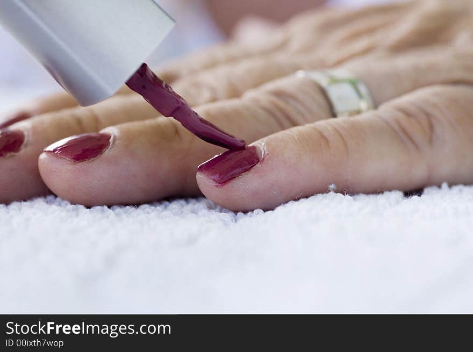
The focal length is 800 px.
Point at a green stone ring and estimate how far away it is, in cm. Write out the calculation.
Position in the image: (342, 91)
Edge pixels: (298, 71), (371, 109)
Size in pixels = sqrt((371 - 298)^2 + (109 - 71)^2) = 82 px
Actual size ≈ 1.9 cm
Distance = focal length * actual size / size in pixels = 800 * 1.9 / 82 = 18.5 cm
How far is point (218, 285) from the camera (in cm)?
11.9
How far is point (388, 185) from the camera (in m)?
0.156
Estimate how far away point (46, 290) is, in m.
0.116
